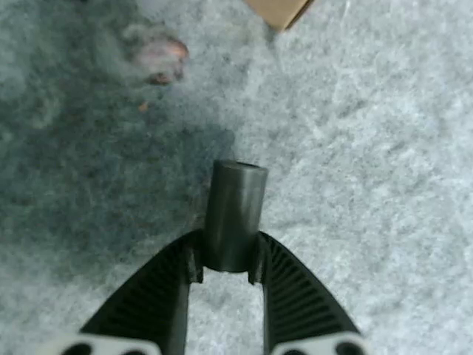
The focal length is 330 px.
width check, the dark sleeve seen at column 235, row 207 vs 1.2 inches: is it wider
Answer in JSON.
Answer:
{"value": false}
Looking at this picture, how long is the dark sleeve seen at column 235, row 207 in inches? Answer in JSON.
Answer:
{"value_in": 1.5}
